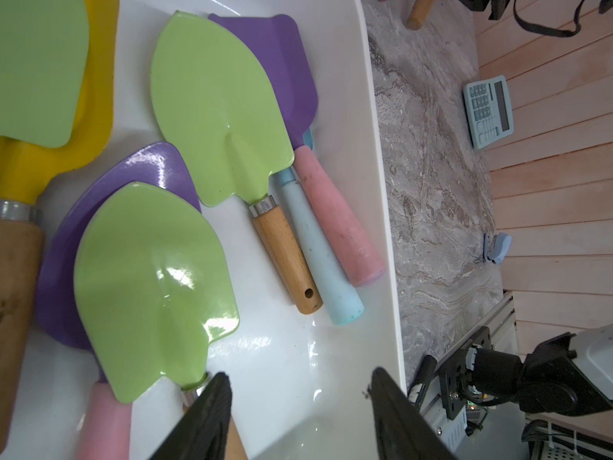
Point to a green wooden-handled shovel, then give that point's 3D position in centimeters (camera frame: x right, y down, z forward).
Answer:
[151,286], at (-7.8, 2.7, 12.8)

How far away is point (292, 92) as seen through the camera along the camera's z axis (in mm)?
199

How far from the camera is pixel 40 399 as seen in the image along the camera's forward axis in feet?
0.364

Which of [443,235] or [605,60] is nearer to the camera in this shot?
[443,235]

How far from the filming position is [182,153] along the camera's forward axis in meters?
0.151

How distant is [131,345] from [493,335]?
615mm

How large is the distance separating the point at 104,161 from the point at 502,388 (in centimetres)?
50.8

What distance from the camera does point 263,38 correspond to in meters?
0.187

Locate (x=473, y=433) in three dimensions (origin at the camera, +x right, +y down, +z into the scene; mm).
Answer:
(271, 308, 414)

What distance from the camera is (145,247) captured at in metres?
0.127

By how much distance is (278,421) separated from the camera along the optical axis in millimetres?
187

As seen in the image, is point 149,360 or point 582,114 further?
point 582,114

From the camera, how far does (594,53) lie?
50.2 cm

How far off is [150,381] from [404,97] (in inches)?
15.48

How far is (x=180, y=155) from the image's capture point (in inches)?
5.92

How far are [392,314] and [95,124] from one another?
0.197 metres

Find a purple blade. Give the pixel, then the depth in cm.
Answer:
(59,279), 10.7 cm

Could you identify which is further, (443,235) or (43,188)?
(443,235)

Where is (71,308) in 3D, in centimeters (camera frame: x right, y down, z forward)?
(-10.4, 3.2, 11.1)
